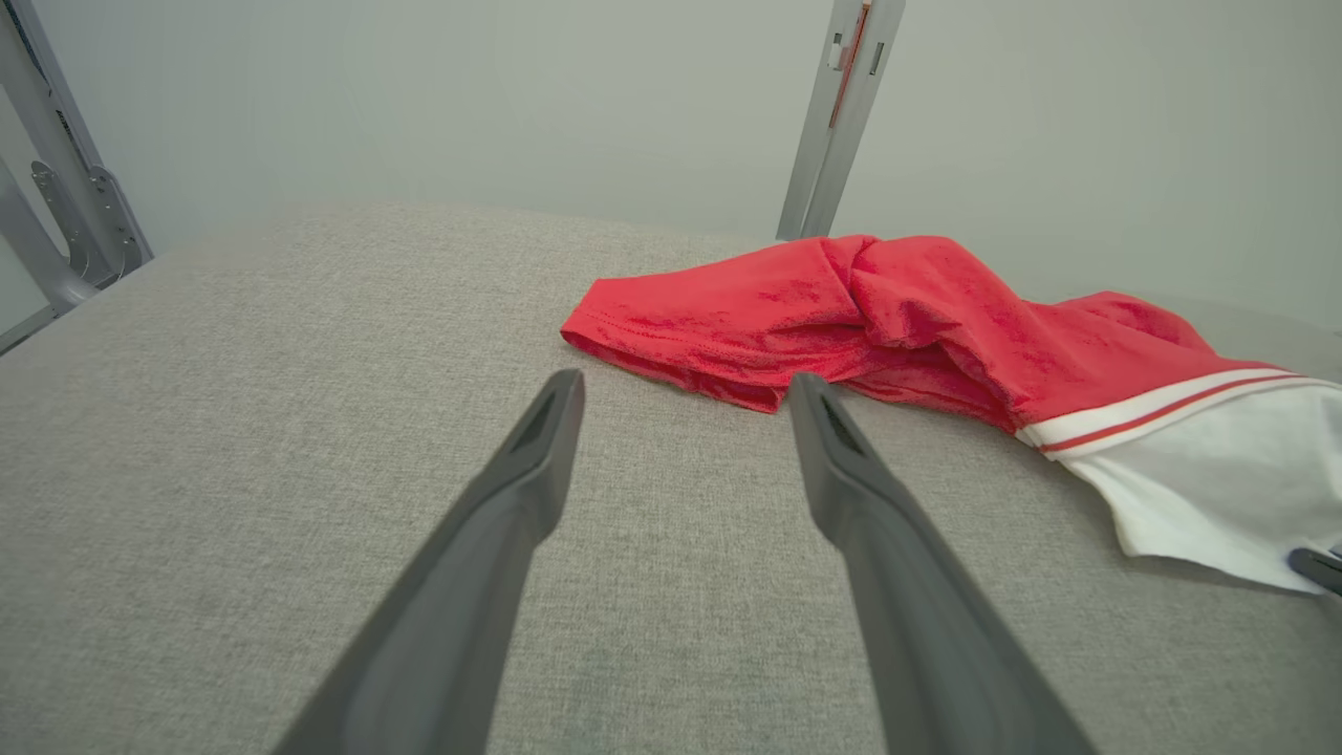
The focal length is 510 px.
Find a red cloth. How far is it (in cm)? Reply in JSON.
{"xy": [887, 316], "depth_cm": 23.0}
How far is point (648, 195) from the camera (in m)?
0.704
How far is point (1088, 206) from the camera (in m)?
0.697
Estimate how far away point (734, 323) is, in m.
0.242
